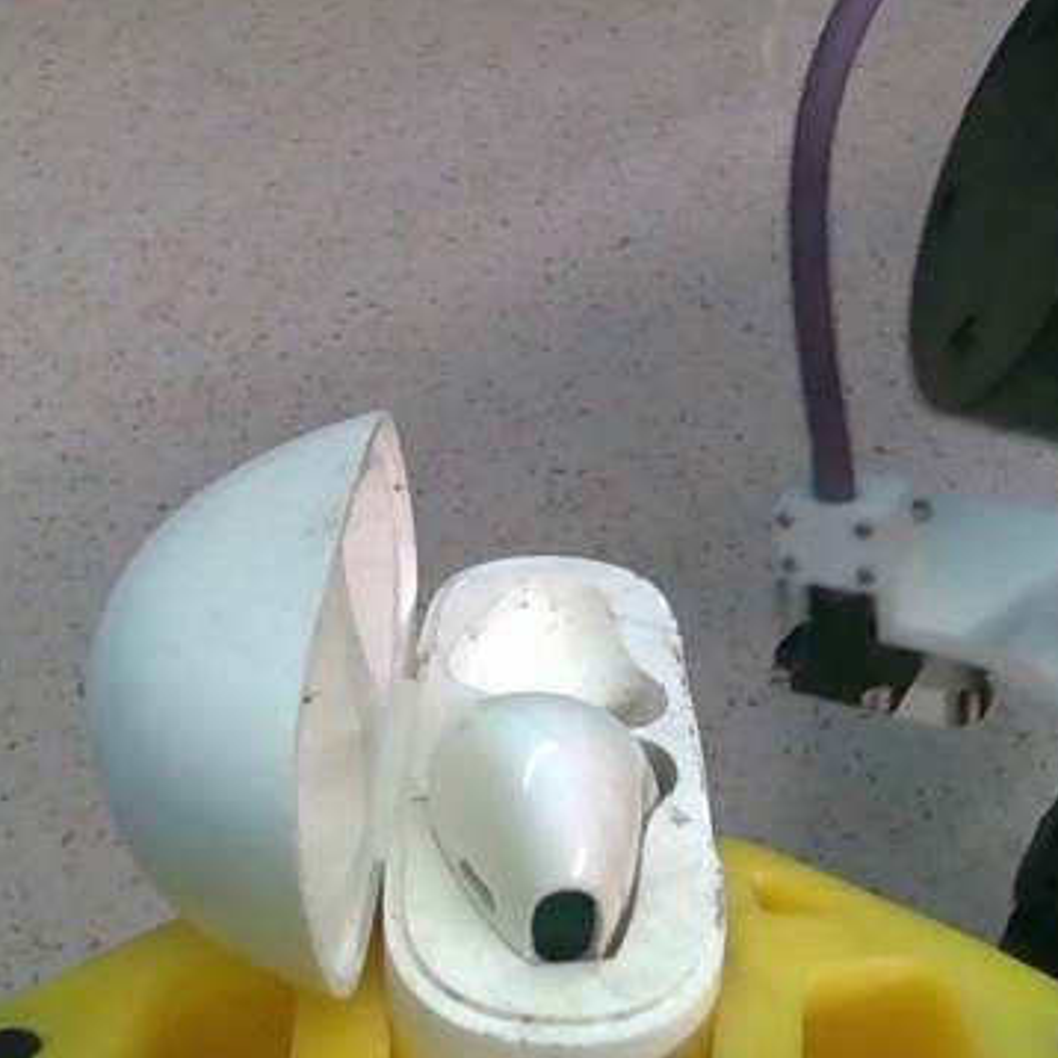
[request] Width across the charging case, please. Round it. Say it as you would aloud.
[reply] Five centimetres
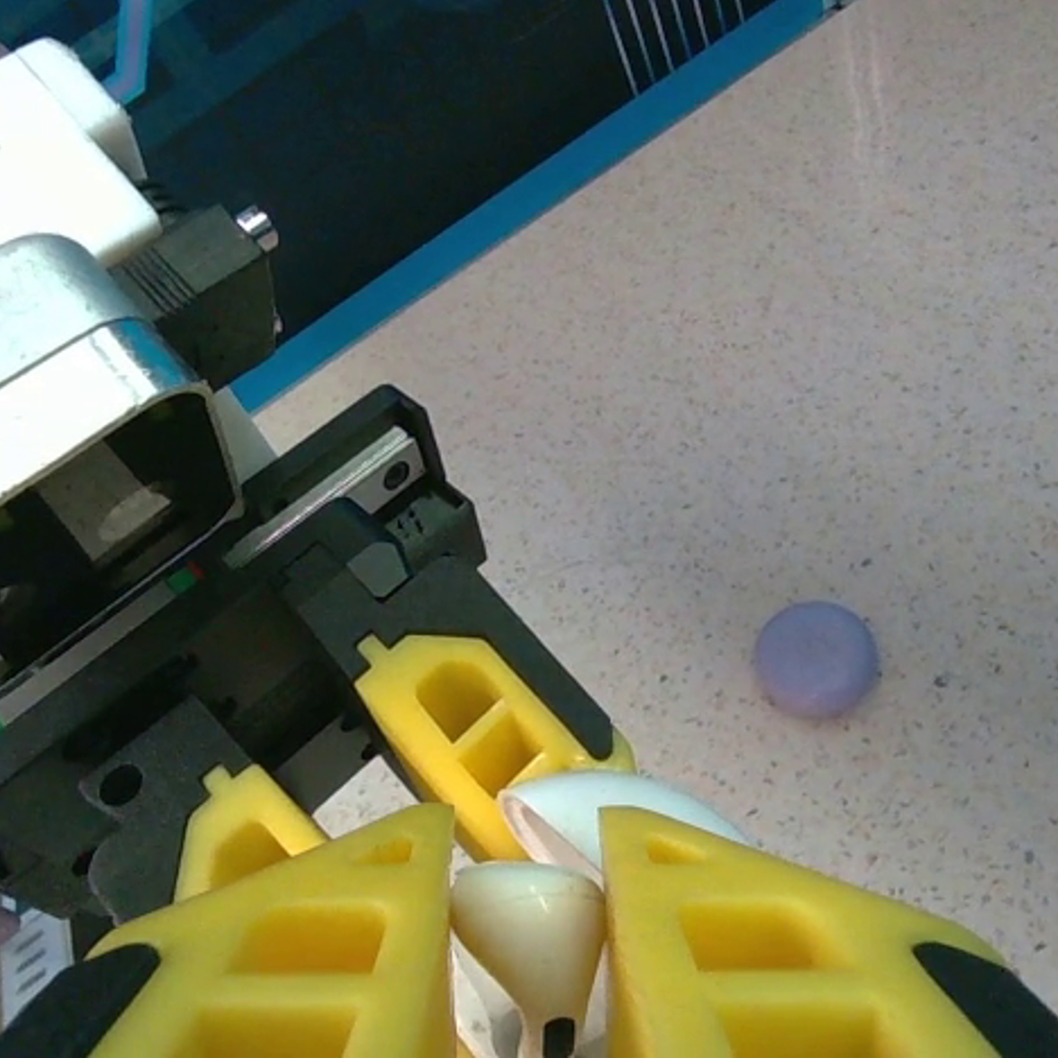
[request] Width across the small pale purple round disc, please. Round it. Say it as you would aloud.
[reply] Five centimetres
